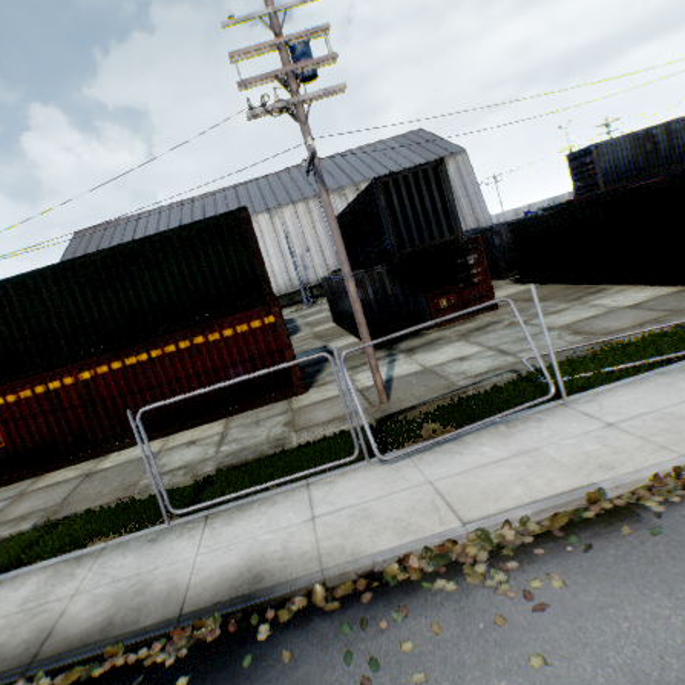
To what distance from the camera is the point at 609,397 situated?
9.03 metres

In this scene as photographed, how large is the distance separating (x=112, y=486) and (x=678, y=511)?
11078 mm

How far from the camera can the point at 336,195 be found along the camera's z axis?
54282 mm

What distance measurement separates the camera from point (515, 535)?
20.5 ft

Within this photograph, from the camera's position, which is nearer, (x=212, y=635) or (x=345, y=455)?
(x=212, y=635)

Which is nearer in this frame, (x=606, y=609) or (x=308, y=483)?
(x=606, y=609)

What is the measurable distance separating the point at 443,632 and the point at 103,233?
6384 cm

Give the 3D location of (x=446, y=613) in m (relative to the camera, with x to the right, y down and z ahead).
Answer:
(1.06, 2.83, 5.29)

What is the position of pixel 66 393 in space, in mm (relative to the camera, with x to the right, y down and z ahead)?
(-8463, 1547, 14276)

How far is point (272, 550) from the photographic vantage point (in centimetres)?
694

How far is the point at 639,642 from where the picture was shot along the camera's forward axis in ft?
14.6

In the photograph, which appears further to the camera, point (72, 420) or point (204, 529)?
point (72, 420)

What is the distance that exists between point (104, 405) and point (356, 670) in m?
12.3

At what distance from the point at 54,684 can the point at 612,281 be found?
1920cm

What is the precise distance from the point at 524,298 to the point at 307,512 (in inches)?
627

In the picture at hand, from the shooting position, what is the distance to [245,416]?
1465 centimetres

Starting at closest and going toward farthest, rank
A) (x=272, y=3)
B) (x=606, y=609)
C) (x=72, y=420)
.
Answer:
(x=606, y=609), (x=272, y=3), (x=72, y=420)

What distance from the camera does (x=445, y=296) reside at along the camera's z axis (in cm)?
1969

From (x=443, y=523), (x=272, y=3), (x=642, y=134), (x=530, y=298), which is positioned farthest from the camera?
(x=642, y=134)

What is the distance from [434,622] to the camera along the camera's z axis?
521cm

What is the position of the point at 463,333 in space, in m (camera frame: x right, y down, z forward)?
(4.10, -0.33, 17.49)

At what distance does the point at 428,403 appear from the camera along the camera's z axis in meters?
11.4

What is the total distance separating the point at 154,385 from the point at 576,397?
37.2ft
